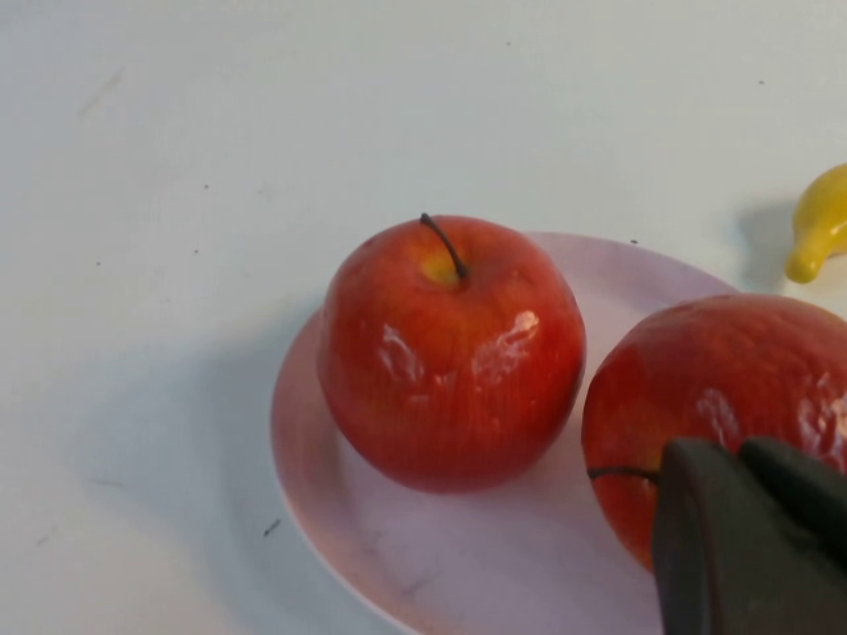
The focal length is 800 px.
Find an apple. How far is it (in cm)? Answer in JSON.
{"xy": [451, 344], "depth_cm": 20.7}
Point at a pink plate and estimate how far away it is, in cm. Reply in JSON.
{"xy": [522, 556], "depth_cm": 23.4}
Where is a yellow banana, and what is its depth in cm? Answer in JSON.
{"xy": [822, 205], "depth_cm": 33.3}
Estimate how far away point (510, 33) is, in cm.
51.1
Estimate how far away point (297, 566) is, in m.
0.23
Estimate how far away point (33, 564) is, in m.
0.23
